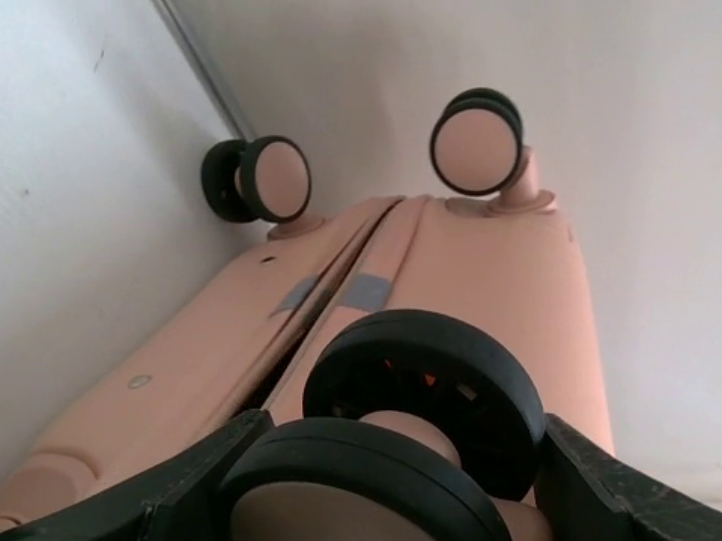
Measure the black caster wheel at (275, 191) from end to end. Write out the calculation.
True span ≈ 5.5 cm
Opposite edges: (275, 136), (275, 223)
Span in the image = 223 - 136 = 87 px
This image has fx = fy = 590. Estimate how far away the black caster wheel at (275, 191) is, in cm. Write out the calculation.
Distance from the camera = focal length × true span / span in the image = 590 × 5.5 / 87 = 37.3 cm
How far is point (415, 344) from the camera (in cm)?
10.2
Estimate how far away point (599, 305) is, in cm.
56.0
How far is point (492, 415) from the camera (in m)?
0.107
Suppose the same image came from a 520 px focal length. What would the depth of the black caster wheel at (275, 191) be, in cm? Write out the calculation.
Distance from the camera = focal length × true span / span in the image = 520 × 5.5 / 87 = 32.9 cm
